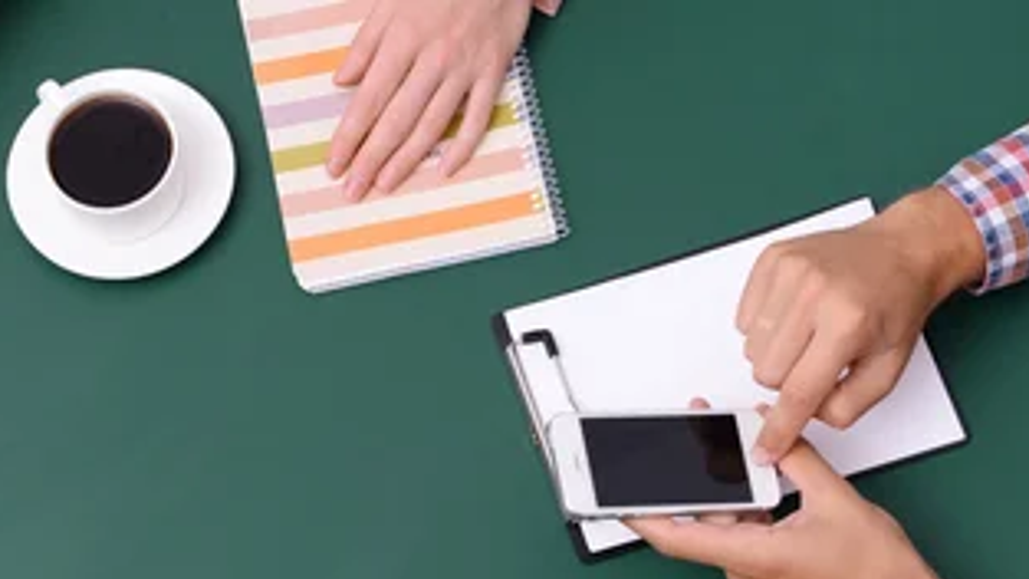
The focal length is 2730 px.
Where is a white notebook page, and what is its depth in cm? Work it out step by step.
Pixel: (711, 356)
Edges: (507, 314), (955, 406)
Span in pixels = √((955 - 507)² + (406 - 314)²) = 457 px
True span ≈ 24.5 cm
Distance = focal length · true span / span in pixels = 2730 · 24.5 / 457 = 146.4 cm
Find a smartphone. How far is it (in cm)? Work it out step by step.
Pixel: (659, 465)
Edges: (553, 462), (777, 475)
Span in pixels = √((777 - 553)² + (475 - 462)²) = 224 px
True span ≈ 11.7 cm
Distance = focal length · true span / span in pixels = 2730 · 11.7 / 224 = 142.6 cm
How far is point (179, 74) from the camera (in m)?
1.536
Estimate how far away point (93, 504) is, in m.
1.494
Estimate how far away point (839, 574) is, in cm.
138.4
